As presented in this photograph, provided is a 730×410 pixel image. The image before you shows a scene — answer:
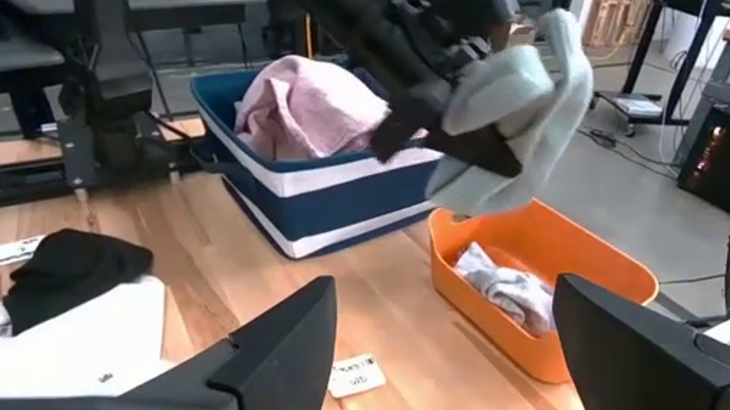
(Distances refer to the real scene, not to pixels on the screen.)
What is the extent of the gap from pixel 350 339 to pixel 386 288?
7.9 centimetres

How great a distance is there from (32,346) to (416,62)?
0.358m

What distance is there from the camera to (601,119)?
341.6 centimetres

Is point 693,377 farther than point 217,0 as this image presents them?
No

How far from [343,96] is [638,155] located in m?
3.082

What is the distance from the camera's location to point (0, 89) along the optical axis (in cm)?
86.7

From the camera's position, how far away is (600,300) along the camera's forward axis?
0.275 ft

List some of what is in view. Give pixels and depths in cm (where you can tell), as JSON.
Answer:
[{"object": "orange bin", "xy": [594, 277]}, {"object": "grey cloth", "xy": [508, 291], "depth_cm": 40.5}, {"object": "sage green knit cloth", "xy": [515, 98], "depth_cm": 26.5}]

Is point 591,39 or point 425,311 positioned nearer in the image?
point 425,311

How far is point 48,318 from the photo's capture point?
1.350 feet

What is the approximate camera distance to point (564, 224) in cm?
47.9

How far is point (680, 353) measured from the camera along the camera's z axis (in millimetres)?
63

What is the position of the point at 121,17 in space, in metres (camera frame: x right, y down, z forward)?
(-0.265, -0.205, 0.538)

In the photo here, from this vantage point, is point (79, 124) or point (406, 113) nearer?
point (406, 113)

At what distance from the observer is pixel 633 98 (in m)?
3.394

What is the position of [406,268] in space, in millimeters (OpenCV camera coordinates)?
(49, 73, 529)

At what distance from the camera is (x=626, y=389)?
7.3 centimetres

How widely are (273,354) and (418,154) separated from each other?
46.4cm
